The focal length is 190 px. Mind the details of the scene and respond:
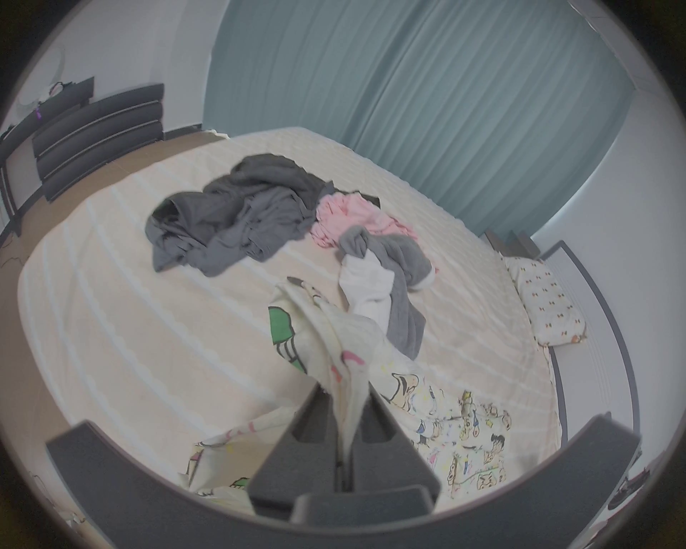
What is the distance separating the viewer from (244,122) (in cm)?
126.6

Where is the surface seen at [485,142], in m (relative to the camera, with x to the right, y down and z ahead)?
(0.987, -0.909, 0.896)

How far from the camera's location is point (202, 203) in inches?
9.84

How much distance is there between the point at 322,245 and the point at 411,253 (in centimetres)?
19.1

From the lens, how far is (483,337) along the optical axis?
0.439 metres

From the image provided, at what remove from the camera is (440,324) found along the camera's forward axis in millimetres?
406

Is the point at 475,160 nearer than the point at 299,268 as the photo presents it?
No

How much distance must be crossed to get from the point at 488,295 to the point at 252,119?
6.874ft

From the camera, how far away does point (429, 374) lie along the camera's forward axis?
0.309 m

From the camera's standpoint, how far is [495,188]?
42.33 inches

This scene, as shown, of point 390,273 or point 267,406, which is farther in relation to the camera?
point 390,273

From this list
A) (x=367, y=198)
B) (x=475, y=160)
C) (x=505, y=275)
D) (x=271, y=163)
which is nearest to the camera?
(x=271, y=163)

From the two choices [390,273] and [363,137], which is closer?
[390,273]

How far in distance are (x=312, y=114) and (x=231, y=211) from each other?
4.530 feet

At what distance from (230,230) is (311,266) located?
165 millimetres

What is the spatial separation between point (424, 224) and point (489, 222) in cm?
112.8

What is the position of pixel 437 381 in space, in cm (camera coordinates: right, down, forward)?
(18.4, 20.6, 30.3)

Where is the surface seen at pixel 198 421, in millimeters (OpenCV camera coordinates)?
(-169, 174, 147)

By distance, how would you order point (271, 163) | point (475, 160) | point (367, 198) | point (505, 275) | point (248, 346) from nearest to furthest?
point (248, 346)
point (271, 163)
point (367, 198)
point (505, 275)
point (475, 160)

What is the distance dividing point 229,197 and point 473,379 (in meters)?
0.631

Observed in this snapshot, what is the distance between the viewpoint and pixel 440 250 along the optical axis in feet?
2.103

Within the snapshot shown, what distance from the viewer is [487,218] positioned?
1301 mm

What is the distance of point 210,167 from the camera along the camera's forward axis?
1.323 ft
